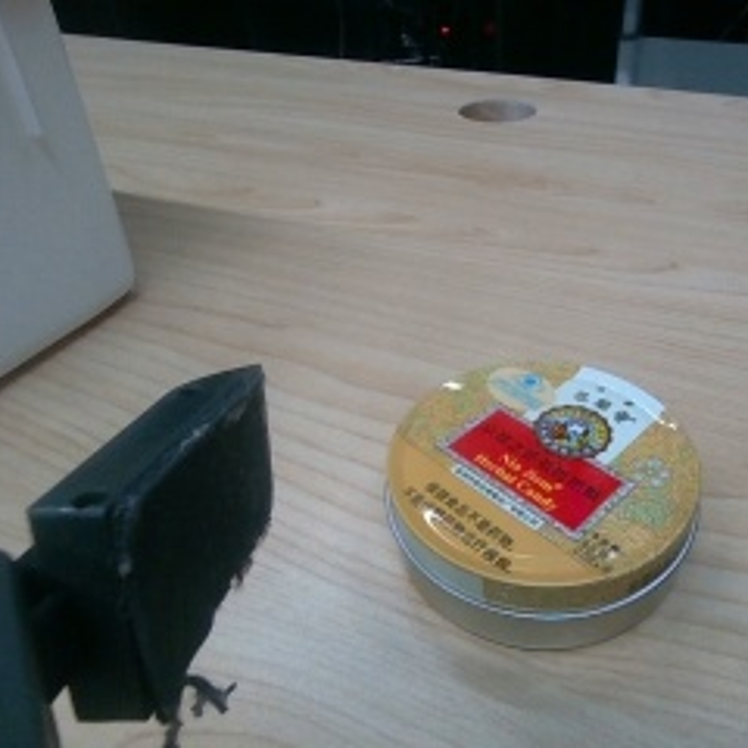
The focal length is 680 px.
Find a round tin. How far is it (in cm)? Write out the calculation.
Pixel: (543, 484)
Endpoints: (388, 506), (696, 506)
Span in the image = 696 - 388 = 308 px
Physical span: about 6.5 cm
Depth = focal length * physical span / span in the image = 680 * 6.5 / 308 = 14.4 cm
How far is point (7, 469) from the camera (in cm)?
18.7
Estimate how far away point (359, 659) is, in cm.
14.1
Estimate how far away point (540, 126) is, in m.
0.409
